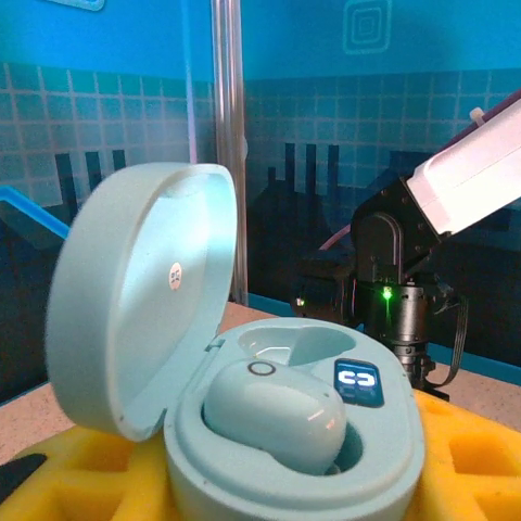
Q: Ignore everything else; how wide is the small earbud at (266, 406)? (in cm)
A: Approximately 1.2 centimeters.
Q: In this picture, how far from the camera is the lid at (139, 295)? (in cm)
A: Approximately 6.6 centimeters.
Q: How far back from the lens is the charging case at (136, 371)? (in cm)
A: Approximately 6.7 centimeters.
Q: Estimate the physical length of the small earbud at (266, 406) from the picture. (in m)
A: Approximately 0.020 meters.
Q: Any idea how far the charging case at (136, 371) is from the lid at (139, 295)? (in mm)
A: Approximately 12 millimeters.
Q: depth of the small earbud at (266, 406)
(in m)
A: Approximately 0.055 meters.
